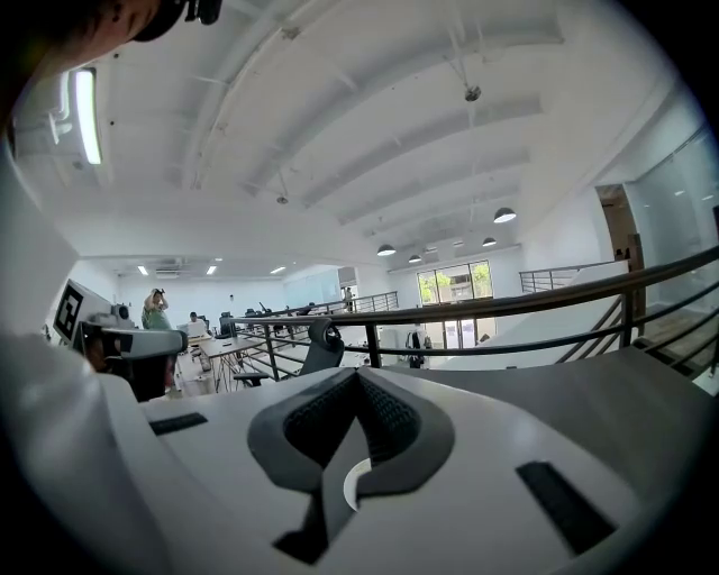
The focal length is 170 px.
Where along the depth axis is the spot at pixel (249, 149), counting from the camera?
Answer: Approximately 214.1 cm.
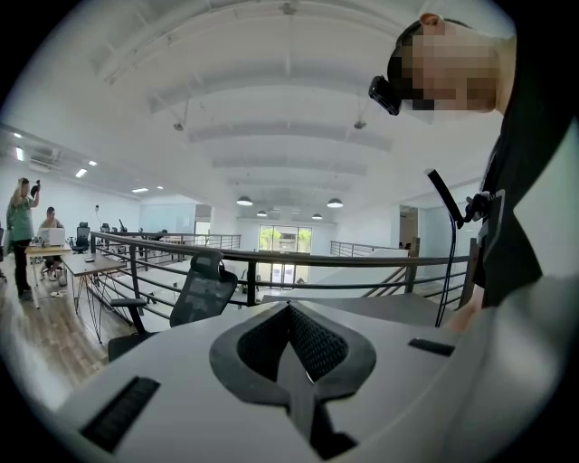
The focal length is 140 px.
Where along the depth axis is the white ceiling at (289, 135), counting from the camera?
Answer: Approximately 307.8 cm.
